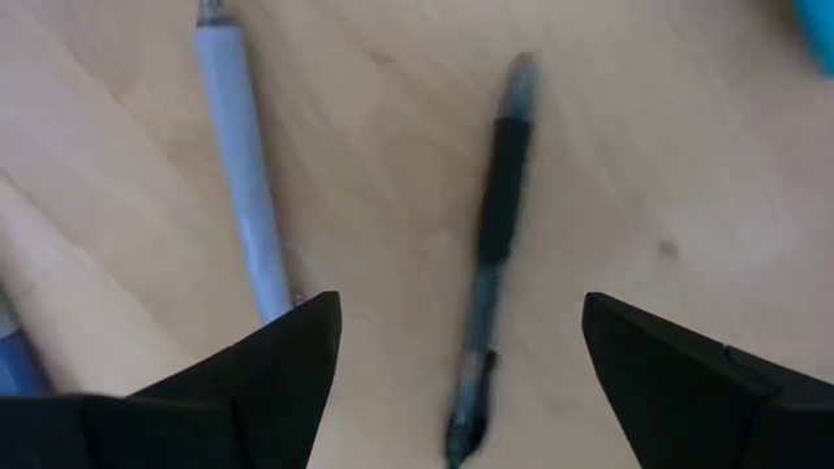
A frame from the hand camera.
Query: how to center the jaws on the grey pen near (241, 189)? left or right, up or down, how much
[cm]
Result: 6.0 left, 2.7 up
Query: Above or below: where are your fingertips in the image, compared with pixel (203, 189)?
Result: below
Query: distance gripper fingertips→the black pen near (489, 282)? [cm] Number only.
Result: 2.2
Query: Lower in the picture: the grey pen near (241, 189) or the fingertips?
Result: the fingertips
